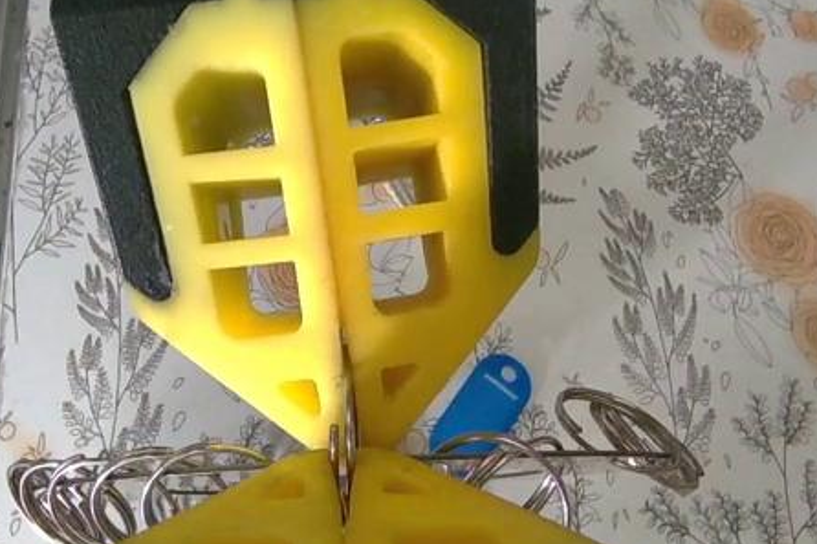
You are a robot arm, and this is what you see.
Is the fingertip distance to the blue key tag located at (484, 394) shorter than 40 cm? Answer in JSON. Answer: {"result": true}
